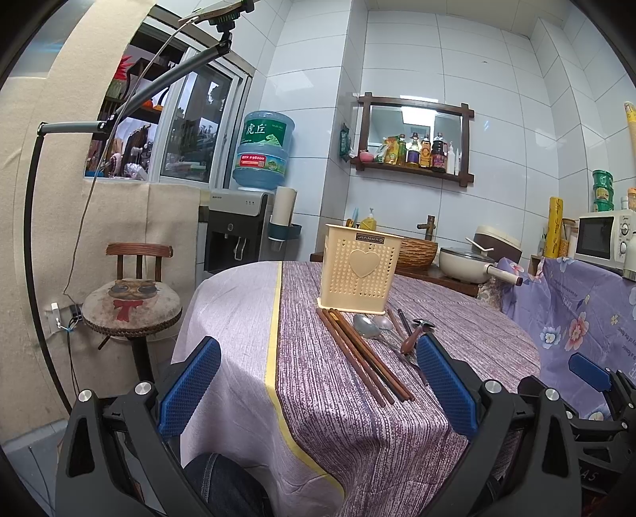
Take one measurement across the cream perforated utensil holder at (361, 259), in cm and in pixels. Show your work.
True size ≈ 13.4 cm
Edges: (322, 265), (393, 276)
Apparent size = √((393 − 322)² + (276 − 265)²) = 72 px
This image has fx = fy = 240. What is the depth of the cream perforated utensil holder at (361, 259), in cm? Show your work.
Distance from the camera = focal length × true size ÷ apparent size = 240 × 13.4 ÷ 72 = 44.7 cm
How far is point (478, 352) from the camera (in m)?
0.320
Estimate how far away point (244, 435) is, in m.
0.239
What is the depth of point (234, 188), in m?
1.176
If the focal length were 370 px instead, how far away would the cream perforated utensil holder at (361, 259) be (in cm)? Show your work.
Distance from the camera = focal length × true size ÷ apparent size = 370 × 13.4 ÷ 72 = 68.9 cm
